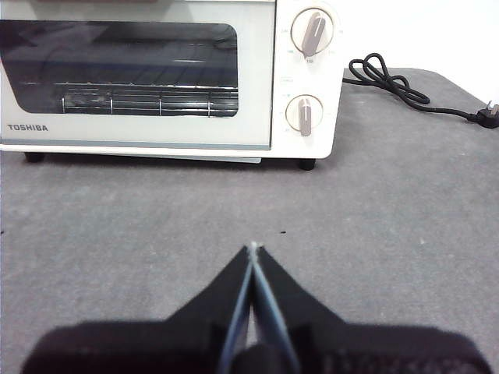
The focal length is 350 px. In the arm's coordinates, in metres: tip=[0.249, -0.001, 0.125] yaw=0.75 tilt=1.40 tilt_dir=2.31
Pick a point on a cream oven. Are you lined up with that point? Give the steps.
Cream oven: pixel (191, 99)
Where the gripper would land if lowered vertically: below the image
Offset right in the image ≈ -0.061 m
Offset up in the image ≈ 0.238 m
Image right, in the arm's axes = (cos(yaw), sin(yaw)) = (cos(0.75), sin(0.75)) = (0.732, 0.682)
Image up, in the arm's axes = (-sin(yaw), cos(yaw)) = (-0.682, 0.732)
Move = offset right × image right + offset up × image up = -0.061 × (0.732, 0.682) + 0.238 × (-0.682, 0.732) = (-0.207, 0.133) m
New position = tip + move = (0.249, -0.001) + (-0.207, 0.133) = (0.042, 0.132) m
Length of the move = √((-0.207)² + 0.133²) = 0.246 m
Lined up (within 0.02 m)? 0.246 ≥ 0.02, so no
